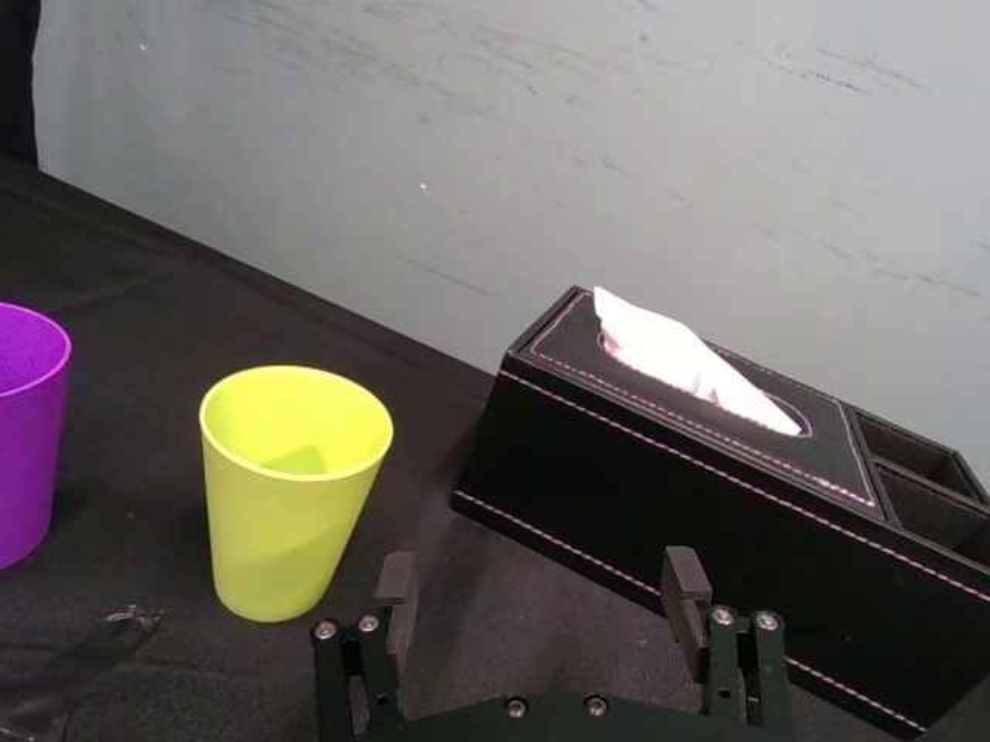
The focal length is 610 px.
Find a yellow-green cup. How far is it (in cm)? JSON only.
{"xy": [297, 439], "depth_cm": 24.2}
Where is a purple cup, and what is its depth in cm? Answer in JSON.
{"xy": [36, 347], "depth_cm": 21.5}
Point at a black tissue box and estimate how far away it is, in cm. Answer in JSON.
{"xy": [846, 526], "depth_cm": 24.3}
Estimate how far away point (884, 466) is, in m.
0.293
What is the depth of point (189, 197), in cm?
79.4
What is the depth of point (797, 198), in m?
0.561
